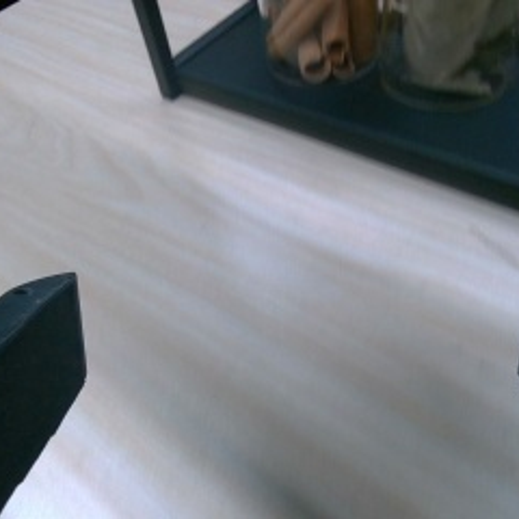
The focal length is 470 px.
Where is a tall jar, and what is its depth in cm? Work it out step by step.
Location: (450, 37)
Opposite edges: (379, 55), (513, 55)
Apparent size = 513 - 379 = 134 px
Real size ≈ 6.1 cm
Depth = focal length * real size / apparent size = 470 * 6.1 / 134 = 21.4 cm
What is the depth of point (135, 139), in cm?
27.7
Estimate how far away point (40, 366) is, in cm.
7.4
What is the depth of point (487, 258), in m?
0.196
